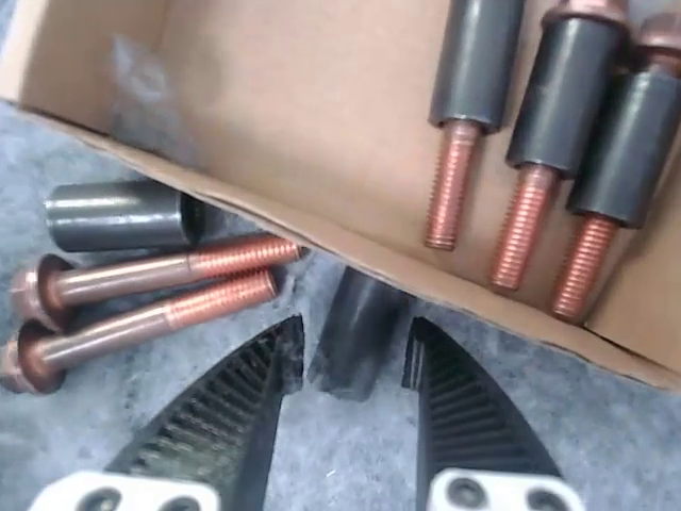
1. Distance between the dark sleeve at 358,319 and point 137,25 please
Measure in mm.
99 millimetres
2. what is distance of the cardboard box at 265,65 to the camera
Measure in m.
0.139 metres
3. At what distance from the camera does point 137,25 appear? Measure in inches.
5.1 inches
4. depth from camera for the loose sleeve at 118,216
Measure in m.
0.131 metres
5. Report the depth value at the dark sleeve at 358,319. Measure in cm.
13.4 centimetres
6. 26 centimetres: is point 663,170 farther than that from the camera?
No
